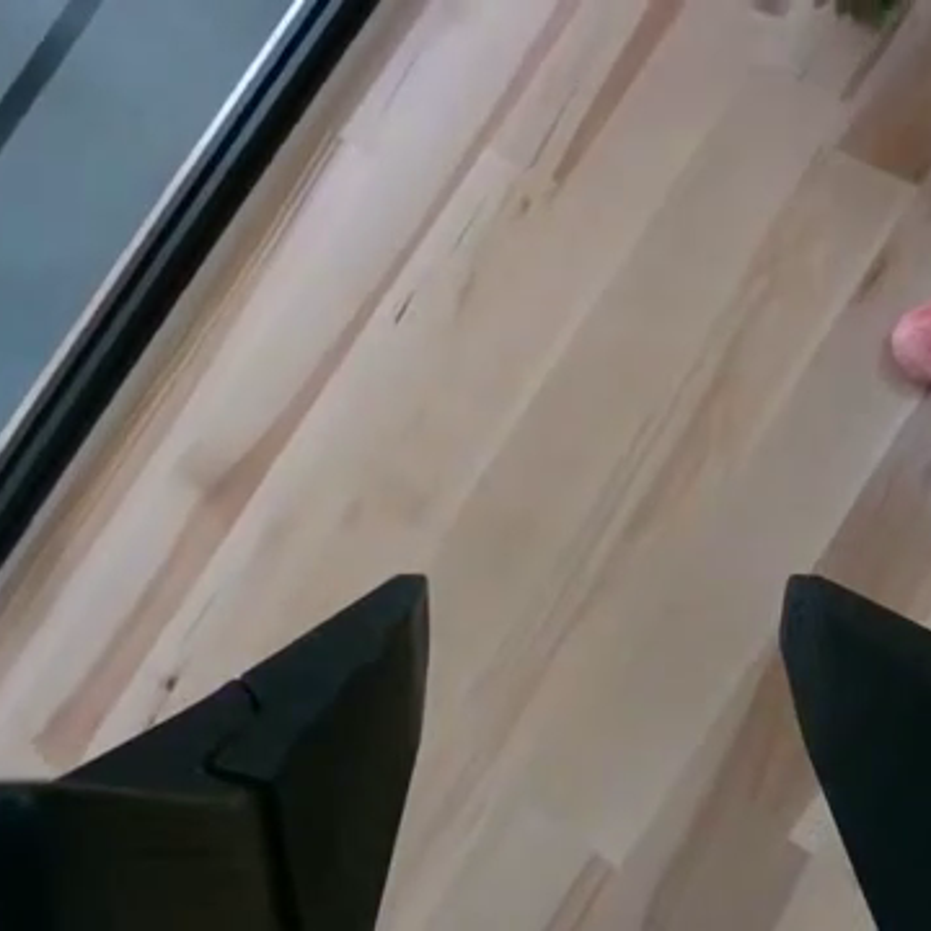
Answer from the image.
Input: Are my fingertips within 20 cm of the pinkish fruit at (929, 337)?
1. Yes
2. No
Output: 2.
